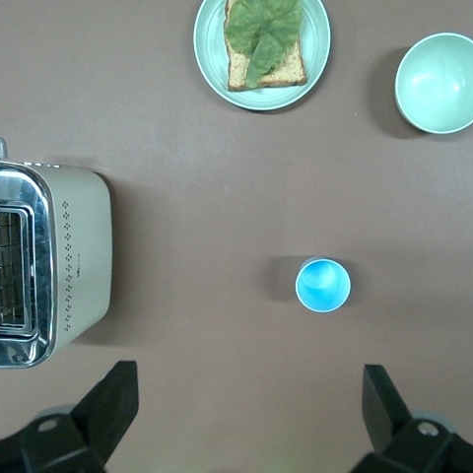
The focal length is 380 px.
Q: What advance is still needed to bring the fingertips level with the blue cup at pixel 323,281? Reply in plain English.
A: Depth-wise, along the approach, the blue cup at pixel 323,281 lies in front of the fingers by 439 millimeters.
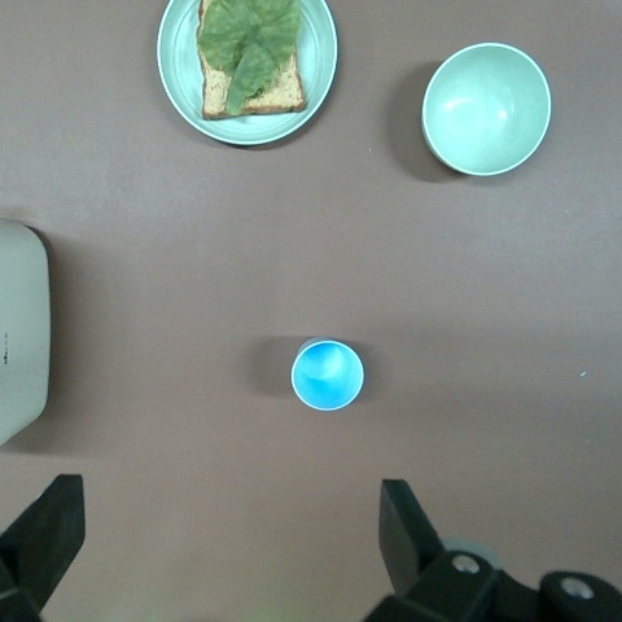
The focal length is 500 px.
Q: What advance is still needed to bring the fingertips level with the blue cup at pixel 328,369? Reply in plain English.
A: Depth-wise, along the approach, the blue cup at pixel 328,369 lies in front of the fingers by 439 millimeters.
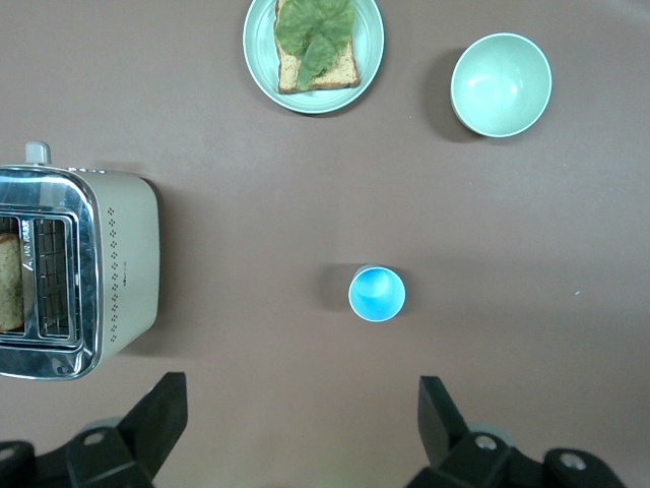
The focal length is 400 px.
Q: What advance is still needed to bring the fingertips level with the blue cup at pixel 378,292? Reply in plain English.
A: Depth-wise, along the approach, the blue cup at pixel 378,292 lies in front of the fingers by 439 millimeters.
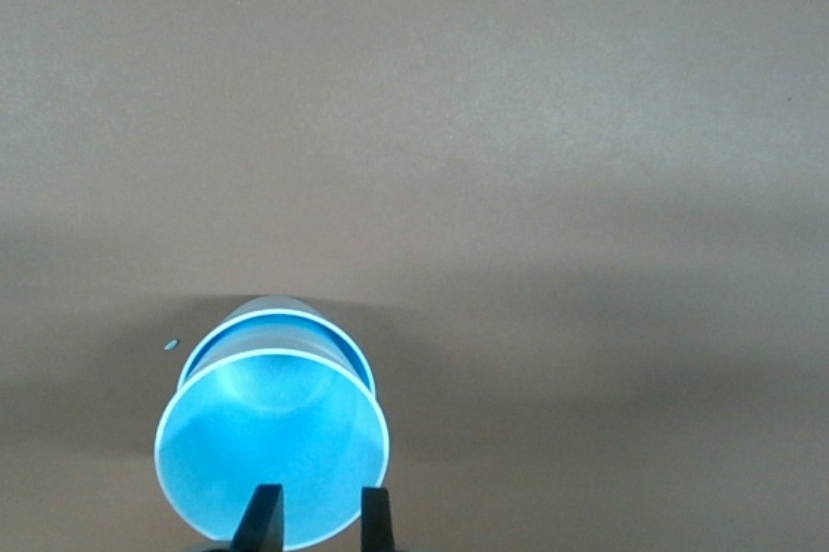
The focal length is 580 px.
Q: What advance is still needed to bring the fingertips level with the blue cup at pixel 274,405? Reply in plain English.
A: Depth-wise, along the approach, the blue cup at pixel 274,405 lies in front of the fingers by 136 millimeters.
